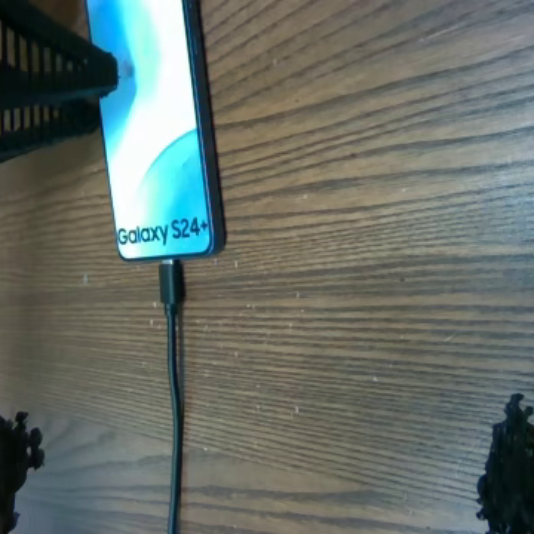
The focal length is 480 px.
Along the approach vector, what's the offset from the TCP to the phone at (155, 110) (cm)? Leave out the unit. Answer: 16.9
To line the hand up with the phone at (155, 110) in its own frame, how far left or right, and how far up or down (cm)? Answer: 5.2 to the left; 4.3 up
